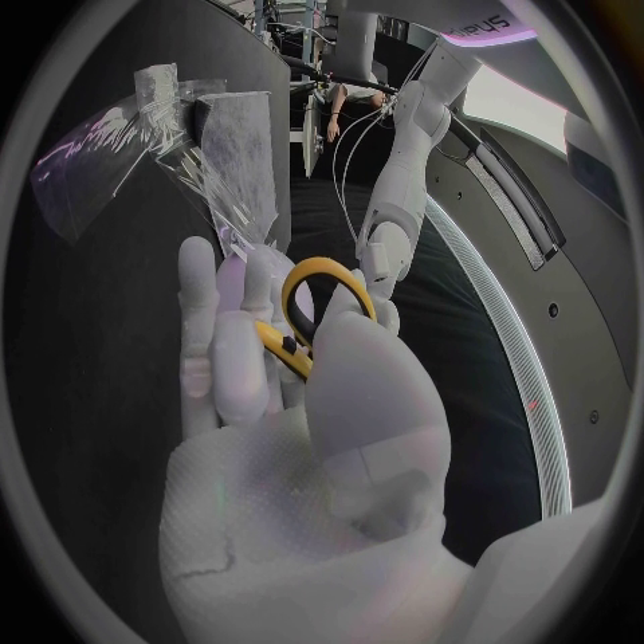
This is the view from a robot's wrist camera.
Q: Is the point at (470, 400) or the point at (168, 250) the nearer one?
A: point at (168, 250)
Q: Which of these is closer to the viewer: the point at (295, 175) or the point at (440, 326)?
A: point at (440, 326)
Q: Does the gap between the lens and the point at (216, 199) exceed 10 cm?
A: Yep.
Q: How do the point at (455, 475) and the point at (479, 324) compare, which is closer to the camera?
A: point at (455, 475)
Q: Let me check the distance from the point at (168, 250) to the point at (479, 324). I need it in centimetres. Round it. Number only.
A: 180
